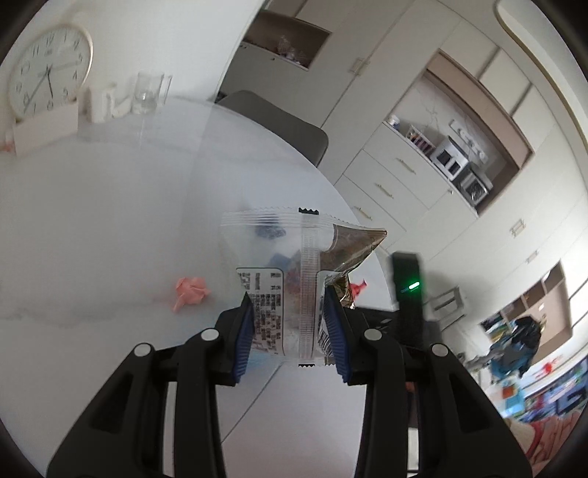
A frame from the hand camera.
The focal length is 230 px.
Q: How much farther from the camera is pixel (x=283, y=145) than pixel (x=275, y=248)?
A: About 0.615m
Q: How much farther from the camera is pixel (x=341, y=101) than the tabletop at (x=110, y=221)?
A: About 1.347m
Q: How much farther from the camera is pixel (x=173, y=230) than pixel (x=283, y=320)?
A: About 0.218m
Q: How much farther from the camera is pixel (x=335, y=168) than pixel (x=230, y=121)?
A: About 1.284m
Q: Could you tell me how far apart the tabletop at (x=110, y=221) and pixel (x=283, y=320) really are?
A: About 0.330m
